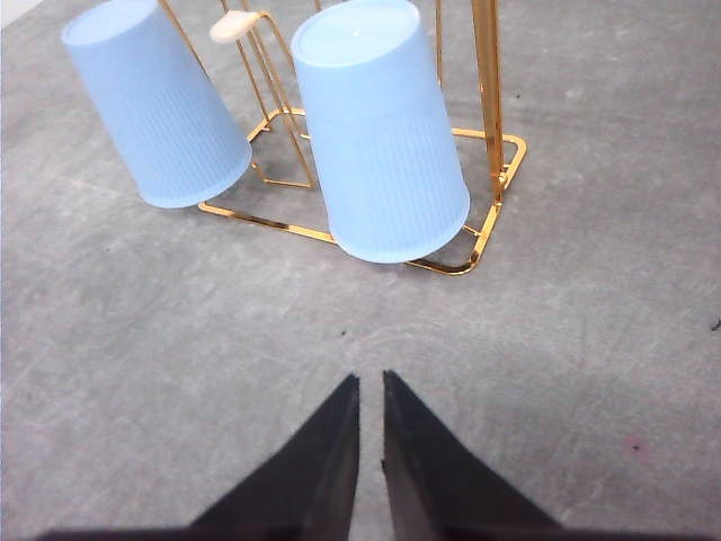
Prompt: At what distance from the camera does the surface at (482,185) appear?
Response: 0.344 m

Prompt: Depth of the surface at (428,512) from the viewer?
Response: 0.071 m

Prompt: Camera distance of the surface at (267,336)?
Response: 0.308 m

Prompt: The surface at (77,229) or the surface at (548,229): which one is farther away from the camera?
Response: The surface at (77,229)

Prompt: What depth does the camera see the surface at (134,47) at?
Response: 0.272 m

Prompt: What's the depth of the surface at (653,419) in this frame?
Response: 0.231 m

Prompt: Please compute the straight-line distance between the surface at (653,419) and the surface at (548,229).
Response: 0.122 m

